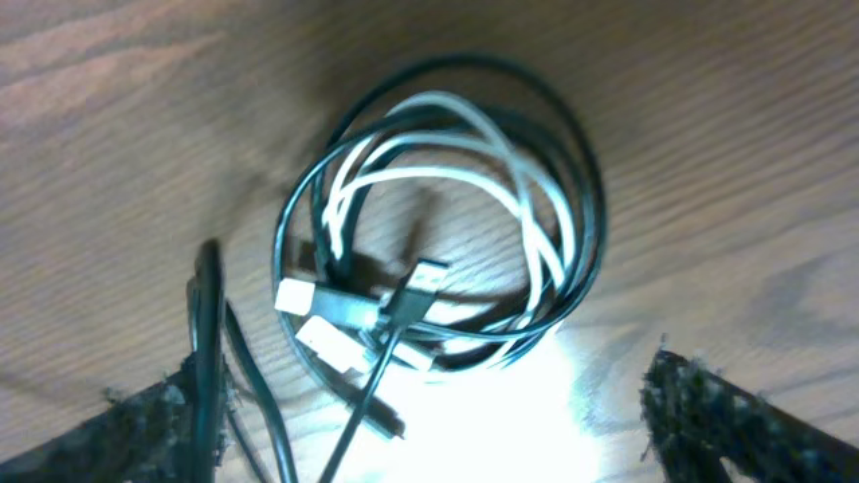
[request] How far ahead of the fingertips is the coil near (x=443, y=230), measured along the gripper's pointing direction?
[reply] about 3.8 in
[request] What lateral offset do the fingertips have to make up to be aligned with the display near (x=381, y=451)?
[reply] can't see any display
